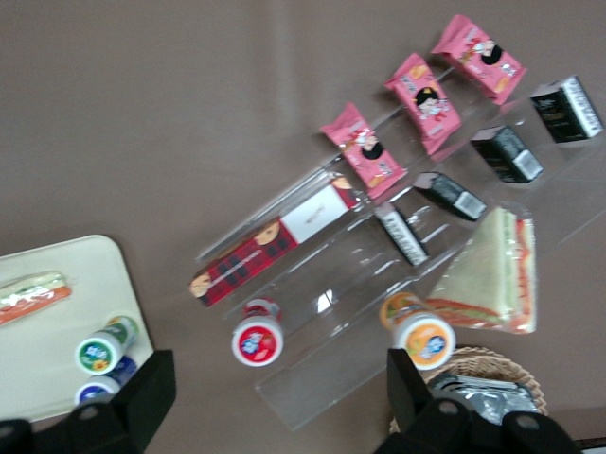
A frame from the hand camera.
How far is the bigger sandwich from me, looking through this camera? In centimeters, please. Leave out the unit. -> 36.0
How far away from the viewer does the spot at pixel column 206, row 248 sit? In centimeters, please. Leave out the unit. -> 55.9
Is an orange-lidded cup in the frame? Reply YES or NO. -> YES
